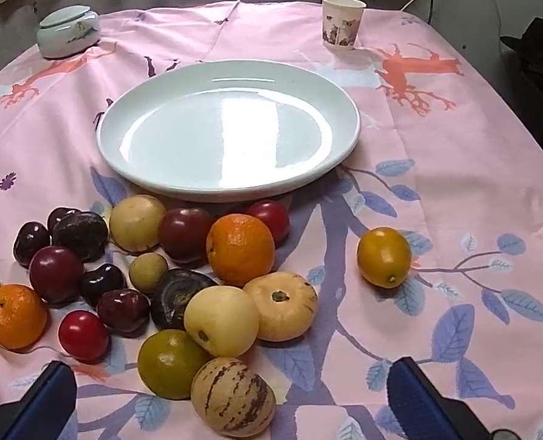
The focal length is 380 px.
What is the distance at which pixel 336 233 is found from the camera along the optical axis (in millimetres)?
283

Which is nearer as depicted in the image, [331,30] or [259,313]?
[259,313]

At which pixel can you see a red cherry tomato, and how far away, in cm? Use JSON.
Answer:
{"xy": [83, 336], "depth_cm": 19.4}

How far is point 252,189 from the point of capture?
26.7 cm

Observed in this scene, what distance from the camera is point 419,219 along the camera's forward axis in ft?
0.966

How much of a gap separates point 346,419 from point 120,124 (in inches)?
13.41

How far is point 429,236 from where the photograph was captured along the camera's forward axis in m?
0.280

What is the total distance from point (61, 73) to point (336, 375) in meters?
0.619

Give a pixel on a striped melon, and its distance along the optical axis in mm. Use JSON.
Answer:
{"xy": [234, 397], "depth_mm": 149}

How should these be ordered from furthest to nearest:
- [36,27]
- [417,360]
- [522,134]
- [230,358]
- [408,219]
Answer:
[36,27], [522,134], [408,219], [417,360], [230,358]

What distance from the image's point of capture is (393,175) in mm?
325

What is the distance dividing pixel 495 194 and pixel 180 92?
1.176ft

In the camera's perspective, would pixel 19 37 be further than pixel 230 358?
Yes

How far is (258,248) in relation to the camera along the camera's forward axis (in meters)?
0.227

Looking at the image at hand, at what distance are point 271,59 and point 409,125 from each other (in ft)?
0.784

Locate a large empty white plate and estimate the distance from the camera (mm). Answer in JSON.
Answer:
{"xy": [229, 130], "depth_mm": 372}

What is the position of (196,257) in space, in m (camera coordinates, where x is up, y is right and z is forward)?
(-0.025, -0.050, 0.248)

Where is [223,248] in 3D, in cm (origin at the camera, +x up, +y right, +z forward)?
(-1.7, -2.9, 22.6)

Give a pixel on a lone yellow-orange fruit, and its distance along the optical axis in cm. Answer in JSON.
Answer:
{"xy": [383, 257], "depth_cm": 23.0}

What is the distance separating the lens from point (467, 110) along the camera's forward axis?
41.9cm

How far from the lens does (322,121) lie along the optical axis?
0.378 metres
